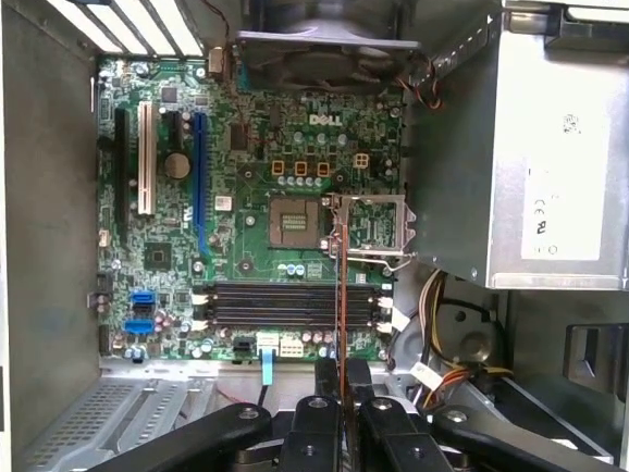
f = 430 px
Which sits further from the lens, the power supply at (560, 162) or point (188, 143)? point (188, 143)
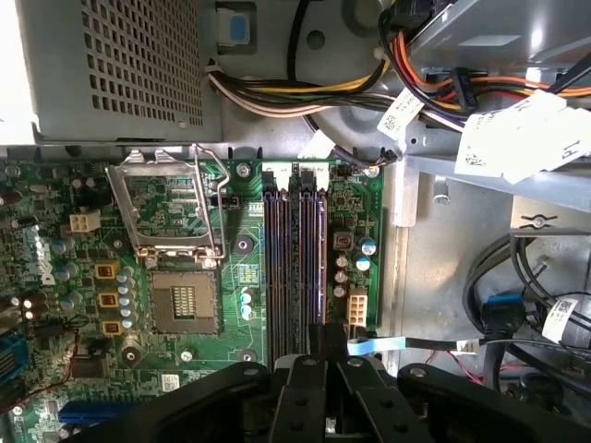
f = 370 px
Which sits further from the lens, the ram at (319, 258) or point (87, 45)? ram at (319, 258)
